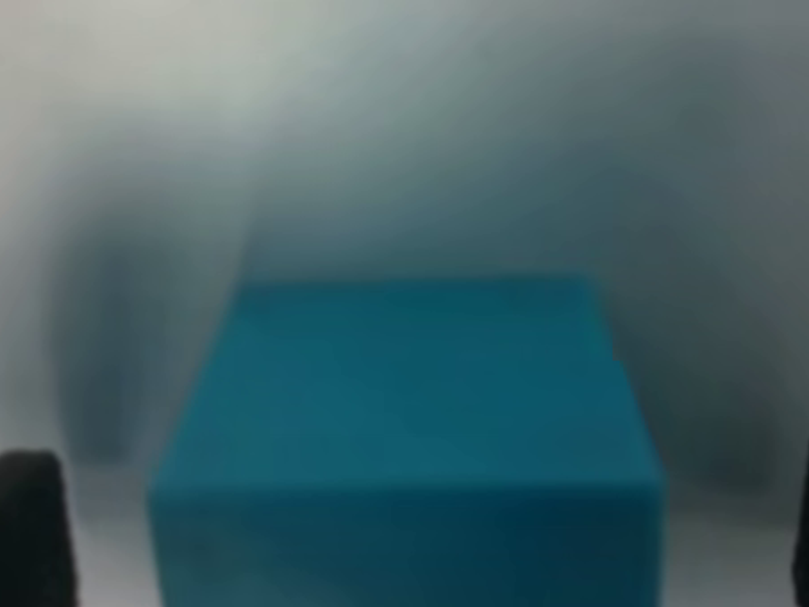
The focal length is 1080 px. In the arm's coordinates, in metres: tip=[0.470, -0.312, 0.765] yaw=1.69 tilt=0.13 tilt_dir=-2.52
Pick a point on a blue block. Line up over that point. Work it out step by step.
Blue block: pixel (406, 463)
Spot straight below the gripper: (410, 490)
Gap right in the picture ≈ 0.000 m
Gap up in the picture ≈ 0.015 m
Picture right, in the arm's axes = (cos(yaw), sin(yaw)) = (cos(1.69), sin(1.69)) = (-0.119, 0.993)
Picture up, in the arm's axes = (-sin(yaw), cos(yaw)) = (-0.993, -0.119)
Move = gap right × picture right + gap up × picture up = 0.000 × (-0.119, 0.993) + 0.015 × (-0.993, -0.119) = (-0.015, -0.002) m
Target = tip + move = (0.470, -0.312) + (-0.015, -0.002) = (0.455, -0.314) m
Distance to move = √((-0.015)² + (-0.002)²) = 0.015 m
Lined up before moving (within 0.02 m)? 0.015 < 0.02, so yes
